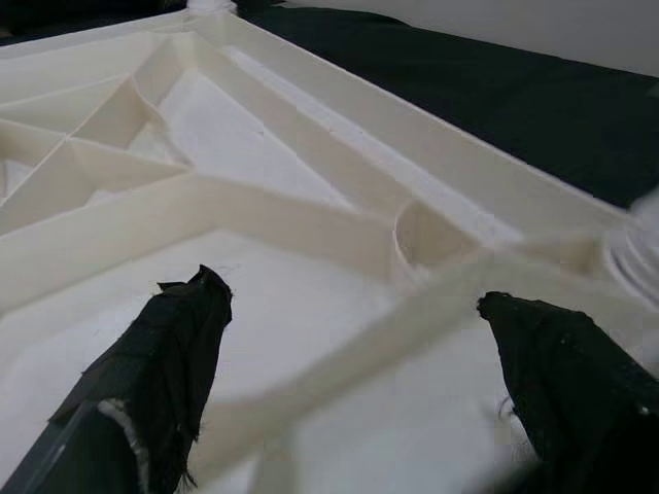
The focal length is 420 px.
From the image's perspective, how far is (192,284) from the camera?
9.4 cm

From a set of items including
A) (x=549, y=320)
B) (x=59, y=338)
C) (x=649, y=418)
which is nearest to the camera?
(x=649, y=418)

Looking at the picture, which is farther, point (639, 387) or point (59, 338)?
point (59, 338)

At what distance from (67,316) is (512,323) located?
0.165 m

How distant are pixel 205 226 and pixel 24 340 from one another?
8.6cm

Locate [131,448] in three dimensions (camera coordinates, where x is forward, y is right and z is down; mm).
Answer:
(61, -29, 30)

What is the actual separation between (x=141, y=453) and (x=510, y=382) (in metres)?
0.075

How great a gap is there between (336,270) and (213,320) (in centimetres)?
8.6

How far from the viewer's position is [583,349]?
0.070m

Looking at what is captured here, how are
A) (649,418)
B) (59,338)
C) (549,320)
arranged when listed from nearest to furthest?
(649,418)
(549,320)
(59,338)

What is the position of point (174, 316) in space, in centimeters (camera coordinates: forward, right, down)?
(7.4, -2.7, 1.2)

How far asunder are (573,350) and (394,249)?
0.090 meters

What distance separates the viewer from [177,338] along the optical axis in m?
0.072

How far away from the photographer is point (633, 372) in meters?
0.065

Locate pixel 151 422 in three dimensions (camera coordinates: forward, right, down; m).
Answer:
(0.063, -0.026, 0.026)

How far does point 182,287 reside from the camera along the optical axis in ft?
0.296

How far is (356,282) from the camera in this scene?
0.545 ft

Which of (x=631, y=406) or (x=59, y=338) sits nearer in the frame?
(x=631, y=406)

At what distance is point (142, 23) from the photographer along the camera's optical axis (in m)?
0.328

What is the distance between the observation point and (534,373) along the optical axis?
0.265 feet

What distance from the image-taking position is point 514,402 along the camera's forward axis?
0.090 meters
